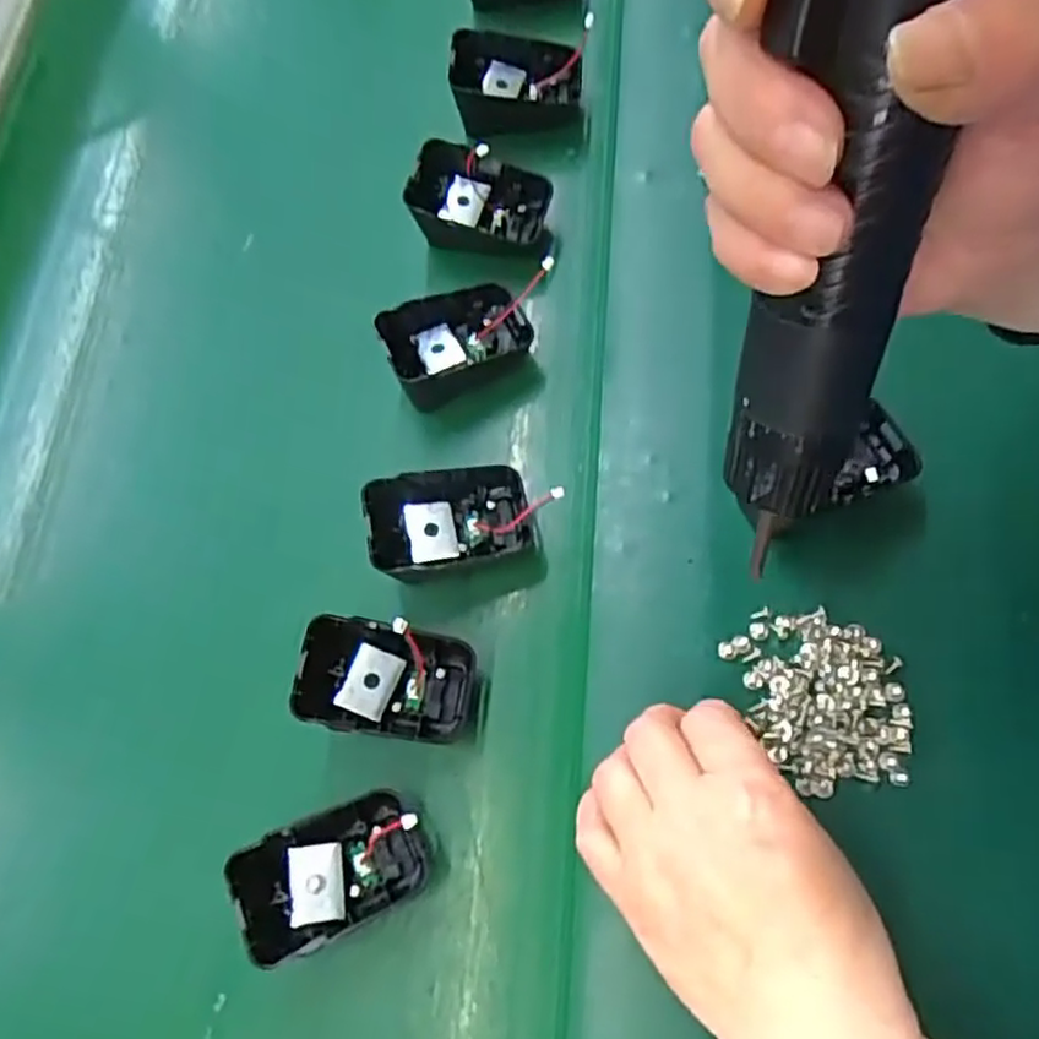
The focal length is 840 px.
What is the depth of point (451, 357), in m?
0.39
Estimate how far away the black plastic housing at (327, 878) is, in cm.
32.0
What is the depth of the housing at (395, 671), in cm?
34.4
